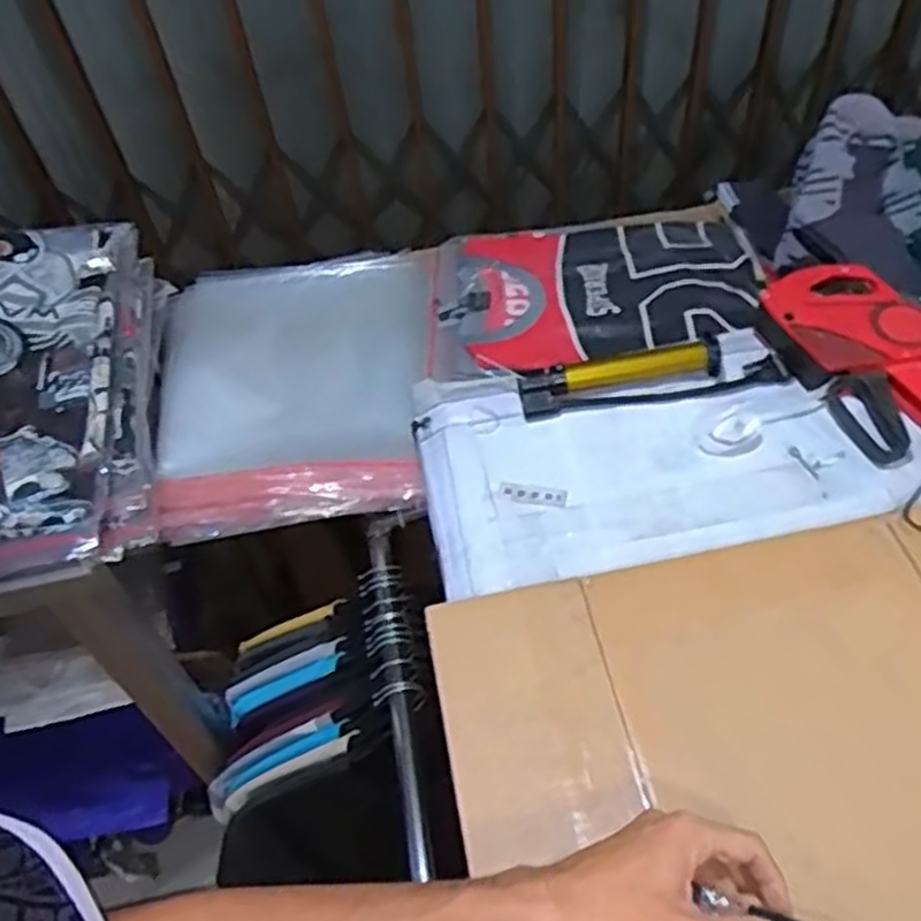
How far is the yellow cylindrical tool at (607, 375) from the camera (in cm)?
79.5
